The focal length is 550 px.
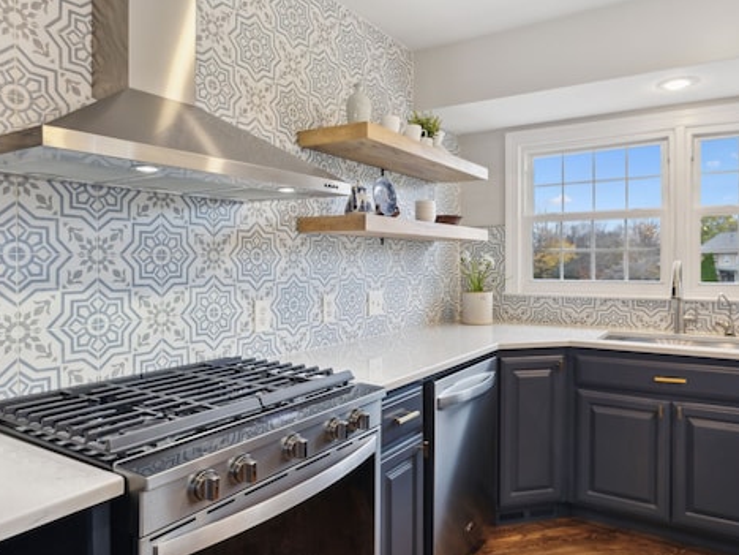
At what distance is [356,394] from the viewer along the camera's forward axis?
1633 mm

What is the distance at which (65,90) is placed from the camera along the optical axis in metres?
1.60

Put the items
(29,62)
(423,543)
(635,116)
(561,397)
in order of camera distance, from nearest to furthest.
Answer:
(29,62) → (423,543) → (561,397) → (635,116)

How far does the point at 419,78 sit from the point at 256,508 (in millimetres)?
2578

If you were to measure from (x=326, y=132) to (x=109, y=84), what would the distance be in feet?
2.86

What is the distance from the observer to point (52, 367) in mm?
1578

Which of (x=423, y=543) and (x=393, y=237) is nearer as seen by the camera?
(x=423, y=543)

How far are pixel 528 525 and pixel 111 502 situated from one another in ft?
7.14

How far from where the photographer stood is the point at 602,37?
2595 mm

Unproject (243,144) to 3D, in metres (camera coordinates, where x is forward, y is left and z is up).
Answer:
(1.62, 0.36, 0.38)

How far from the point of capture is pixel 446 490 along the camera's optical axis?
214 centimetres

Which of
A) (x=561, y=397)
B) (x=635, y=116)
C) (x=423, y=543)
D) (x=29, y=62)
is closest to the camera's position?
(x=29, y=62)

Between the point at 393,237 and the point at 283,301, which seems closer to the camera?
the point at 283,301

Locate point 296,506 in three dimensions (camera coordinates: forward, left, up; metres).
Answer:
(1.39, 0.18, -0.57)

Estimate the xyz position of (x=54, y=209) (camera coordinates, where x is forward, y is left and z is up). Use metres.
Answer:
(1.57, 0.85, 0.19)

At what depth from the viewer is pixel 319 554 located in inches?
58.6

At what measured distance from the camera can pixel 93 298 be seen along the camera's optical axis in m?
1.66

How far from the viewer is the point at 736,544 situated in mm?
2315

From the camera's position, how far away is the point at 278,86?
7.44 feet

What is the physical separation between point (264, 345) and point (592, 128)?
2.32 m

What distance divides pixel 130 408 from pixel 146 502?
390 mm

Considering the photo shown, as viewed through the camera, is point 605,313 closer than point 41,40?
No

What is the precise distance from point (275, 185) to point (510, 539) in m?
1.99
